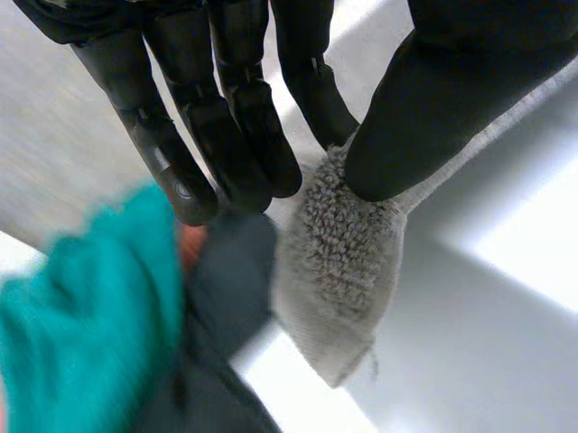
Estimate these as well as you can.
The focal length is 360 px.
Which is the far one, pixel (198, 287) or pixel (31, 146)? pixel (31, 146)
How far away from the viewer does pixel (164, 358) sit (cm)? A rough figure will do. Just the number. 25
depth from camera for pixel (58, 273)
Measure in cm. A rough figure will do. Just the number. 30
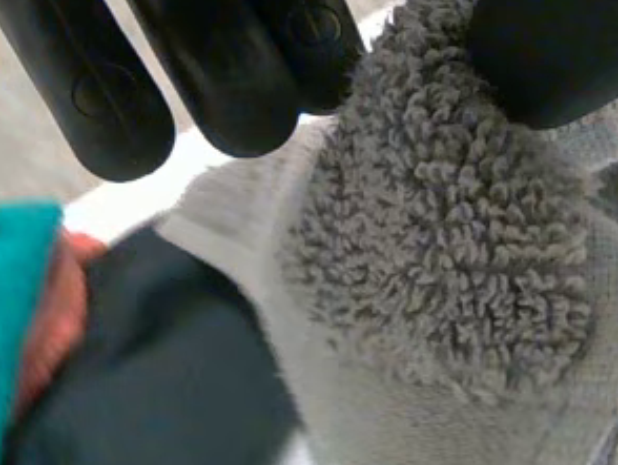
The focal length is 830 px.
Which is the far one, pixel (93, 407) or pixel (62, 236)? pixel (62, 236)
How far away from the viewer does pixel (223, 453) sit (cm)? A rough figure will do. Just the number. 32
depth from camera for pixel (66, 249)
Measure in cm. A rough figure will do. Just the number. 43
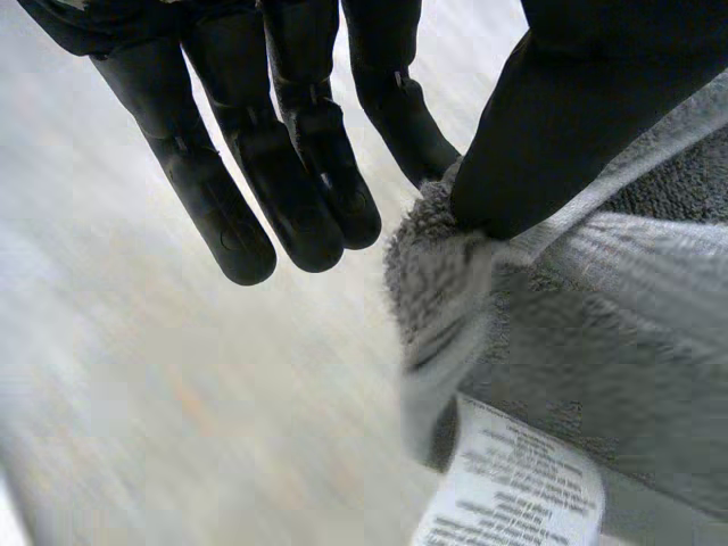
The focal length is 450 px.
Which is the far one, pixel (180, 474) or pixel (290, 276)? pixel (290, 276)
How far away from the viewer does pixel (279, 386) sit (cm)? A rough figure will do. Just the number. 54
depth from camera for pixel (83, 222)
Measure in cm. A rough figure will do. Just the number. 58
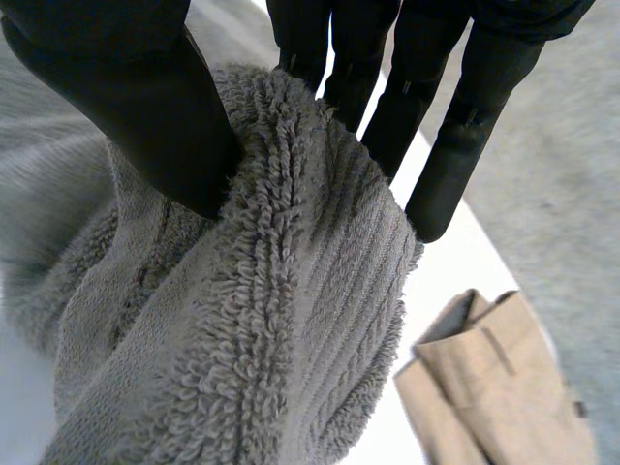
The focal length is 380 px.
Which is the far one, pixel (516, 187) or pixel (529, 422)? pixel (516, 187)
How far away from the viewer does pixel (484, 243) sit (cm)? A rough figure will do. Just the number. 66
depth from camera for pixel (470, 249)
Measure in cm. A rough figure will do. Just the number. 59
